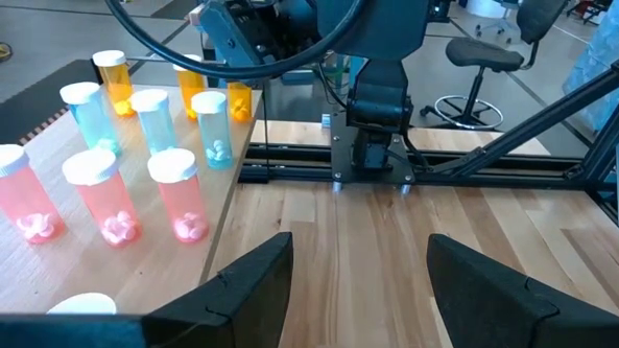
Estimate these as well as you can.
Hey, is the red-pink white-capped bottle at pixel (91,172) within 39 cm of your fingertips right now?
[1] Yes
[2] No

1

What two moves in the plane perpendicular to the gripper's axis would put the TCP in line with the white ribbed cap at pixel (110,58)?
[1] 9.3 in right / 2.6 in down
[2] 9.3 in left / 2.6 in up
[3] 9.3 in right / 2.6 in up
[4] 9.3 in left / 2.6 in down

2

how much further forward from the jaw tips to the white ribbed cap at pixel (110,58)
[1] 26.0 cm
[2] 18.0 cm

1

